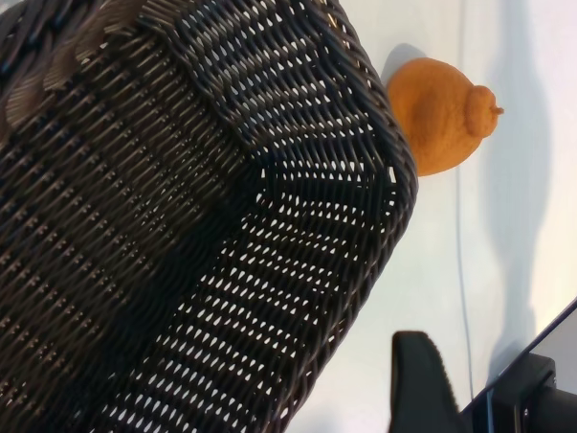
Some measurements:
far object pixel (545, 203) vs the orange seen at (440, 115):
Pixel (545, 203)
distance camera to pixel (466, 194):
58.1 centimetres
measured distance the orange seen at (440, 115) to pixel (473, 205):
22.2 centimetres
pixel (473, 205) range from camera:
59.7 centimetres
measured depth of pixel (462, 301):
61.4 centimetres
true distance pixel (462, 301) to pixel (466, 194):
13.3 centimetres
